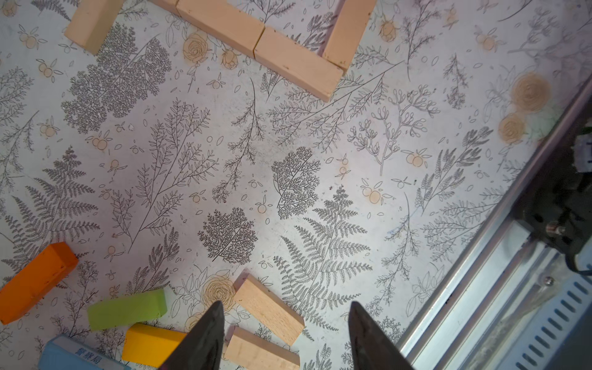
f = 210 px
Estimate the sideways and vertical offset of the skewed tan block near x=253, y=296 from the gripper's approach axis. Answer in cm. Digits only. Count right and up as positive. -3.5, -9.3
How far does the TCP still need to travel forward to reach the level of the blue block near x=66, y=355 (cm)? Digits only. 5.5
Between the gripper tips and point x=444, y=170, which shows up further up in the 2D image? point x=444, y=170
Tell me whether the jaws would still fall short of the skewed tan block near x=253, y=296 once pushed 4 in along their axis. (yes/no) no
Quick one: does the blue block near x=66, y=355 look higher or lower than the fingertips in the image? lower
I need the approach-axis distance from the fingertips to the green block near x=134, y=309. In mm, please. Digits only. 77
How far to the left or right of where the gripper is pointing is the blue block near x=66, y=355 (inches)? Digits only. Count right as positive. -9.0
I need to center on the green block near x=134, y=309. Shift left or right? left
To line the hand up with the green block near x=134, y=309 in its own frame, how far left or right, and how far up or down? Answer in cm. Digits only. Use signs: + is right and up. -15.9, -10.9
